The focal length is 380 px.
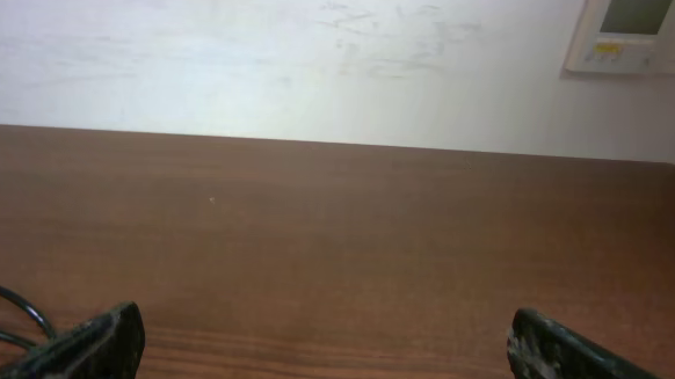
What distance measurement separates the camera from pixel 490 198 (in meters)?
0.497

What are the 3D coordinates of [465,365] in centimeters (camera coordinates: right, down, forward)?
(9.5, 13.1, 27.8)

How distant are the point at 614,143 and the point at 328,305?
1.885ft

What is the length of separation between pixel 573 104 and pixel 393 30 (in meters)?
0.305

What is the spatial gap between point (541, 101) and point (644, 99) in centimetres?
15.5

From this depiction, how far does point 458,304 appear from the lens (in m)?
0.332

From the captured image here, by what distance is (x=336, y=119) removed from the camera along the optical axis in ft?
1.991

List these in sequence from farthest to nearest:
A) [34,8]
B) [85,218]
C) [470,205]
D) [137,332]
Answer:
[34,8]
[470,205]
[85,218]
[137,332]

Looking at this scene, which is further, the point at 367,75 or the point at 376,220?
the point at 367,75

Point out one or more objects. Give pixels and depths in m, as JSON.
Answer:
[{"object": "white wall", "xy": [311, 55], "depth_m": 0.559}, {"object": "small control panel", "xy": [637, 28], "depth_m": 0.523}]

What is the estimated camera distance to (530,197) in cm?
50.7

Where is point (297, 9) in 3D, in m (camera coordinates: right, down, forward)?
(-0.056, -0.253, 0.529)

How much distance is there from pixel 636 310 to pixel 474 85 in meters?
0.362

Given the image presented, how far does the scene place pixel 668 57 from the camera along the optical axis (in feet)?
1.786

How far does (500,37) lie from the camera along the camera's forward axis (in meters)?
0.543

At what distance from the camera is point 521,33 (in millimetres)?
540

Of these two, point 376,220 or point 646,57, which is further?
point 646,57

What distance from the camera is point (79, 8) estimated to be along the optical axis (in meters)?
0.530
